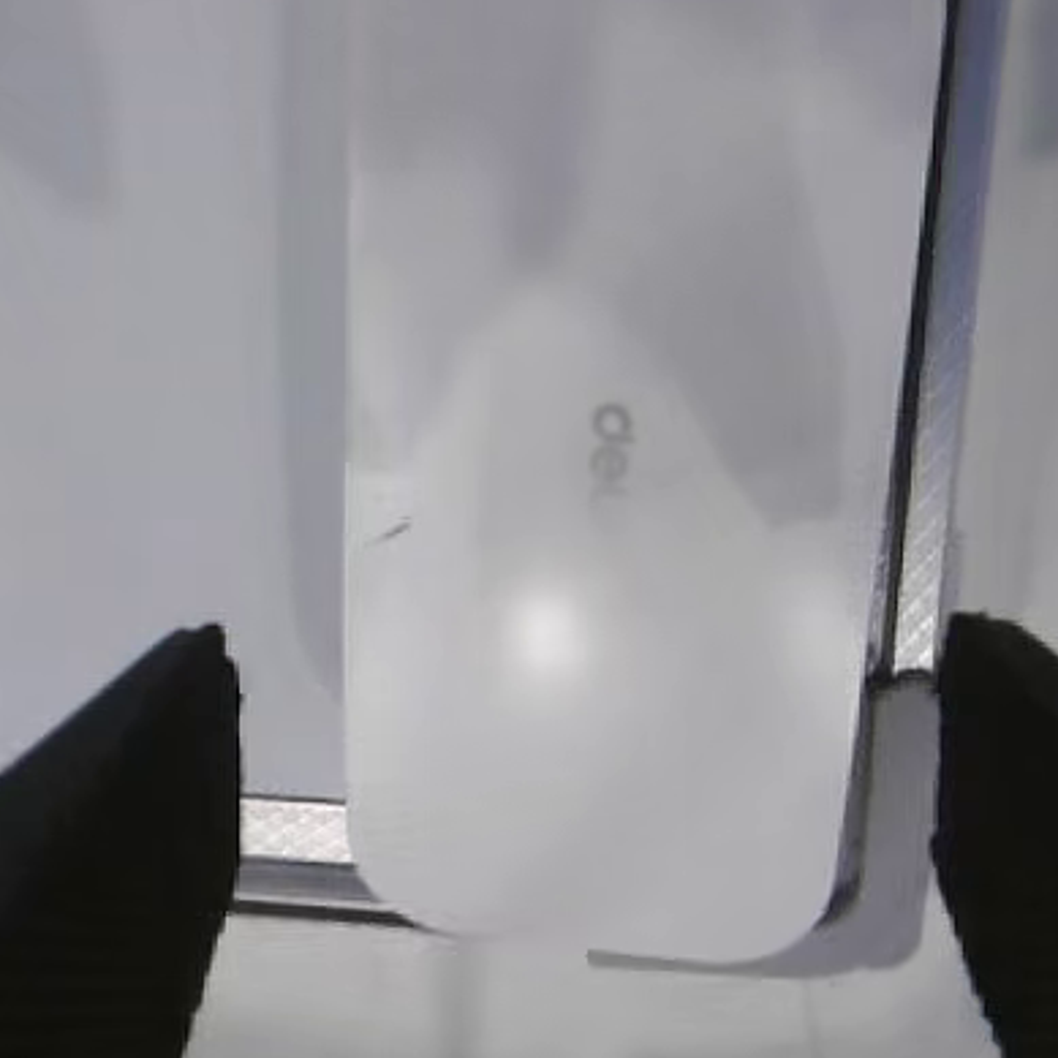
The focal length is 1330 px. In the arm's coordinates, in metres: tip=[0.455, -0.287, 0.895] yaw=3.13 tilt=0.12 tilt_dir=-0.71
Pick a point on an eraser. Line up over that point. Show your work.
Eraser: pixel (626, 395)
Going straight down, the gripper lands at: (607, 515)
Error right in the picture ≈ 0.002 m
Error up in the picture ≈ 0.015 m
Picture right, in the arm's axes = (cos(yaw), sin(yaw)) = (cos(3.13), sin(3.13)) = (-1.000, 0.012)
Picture up, in the arm's axes = (-sin(yaw), cos(yaw)) = (-0.012, -1.000)
Move = error right × picture right + error up × picture up = 0.002 × (-1.000, 0.012) + 0.015 × (-0.012, -1.000) = (-0.002, -0.015) m
New position = tip + move = (0.455, -0.287) + (-0.002, -0.015) = (0.453, -0.302) m
Length of the move = √((-0.002)² + (-0.015)²) = 0.015 m
Lined up before moving (within 0.02 m)? 0.015 < 0.02, so yes
